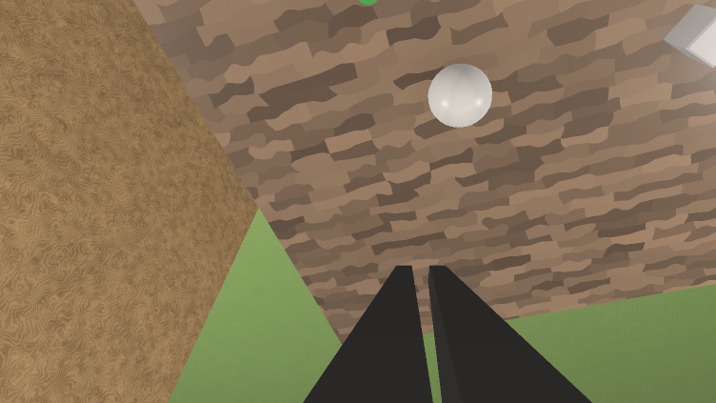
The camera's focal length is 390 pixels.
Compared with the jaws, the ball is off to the right.
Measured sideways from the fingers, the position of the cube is 25.2 cm right.
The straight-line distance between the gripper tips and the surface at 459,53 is 30.4 cm.
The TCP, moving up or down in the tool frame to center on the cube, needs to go 0.3 cm up.
